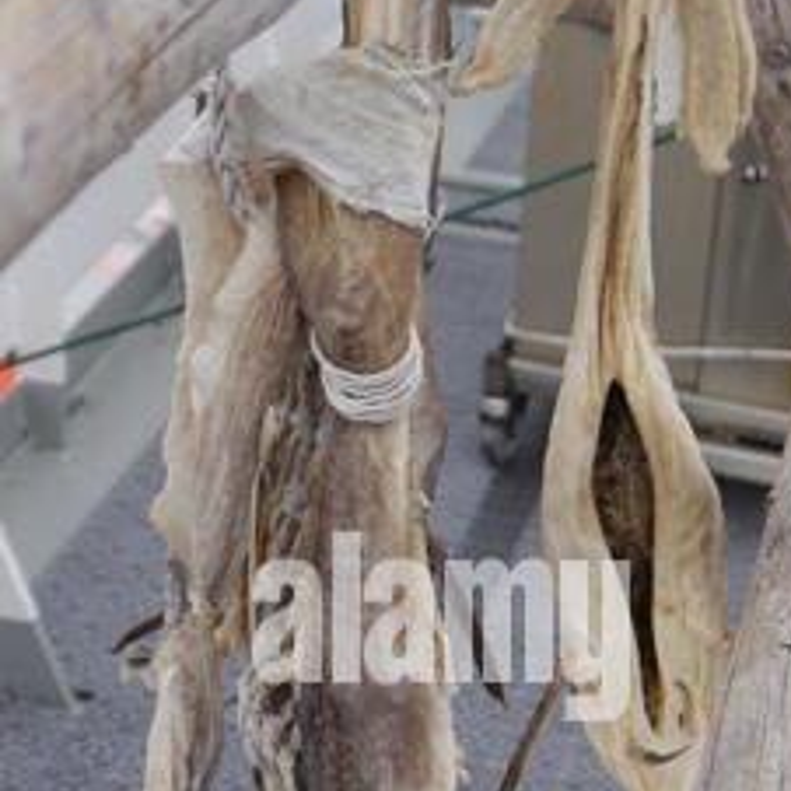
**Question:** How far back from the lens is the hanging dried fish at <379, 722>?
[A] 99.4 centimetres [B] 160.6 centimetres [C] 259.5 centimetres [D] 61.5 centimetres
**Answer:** B

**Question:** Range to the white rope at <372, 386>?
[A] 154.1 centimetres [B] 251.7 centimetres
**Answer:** A

